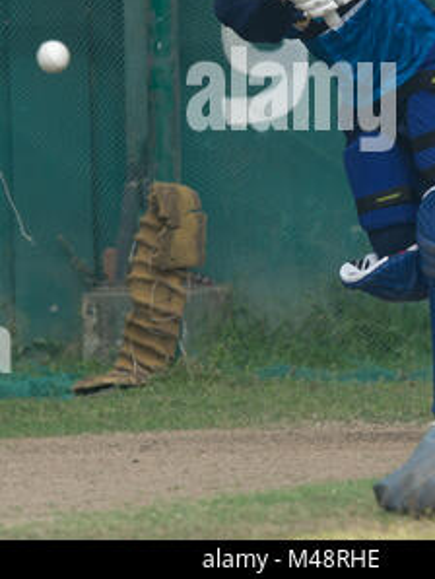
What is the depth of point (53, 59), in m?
14.586
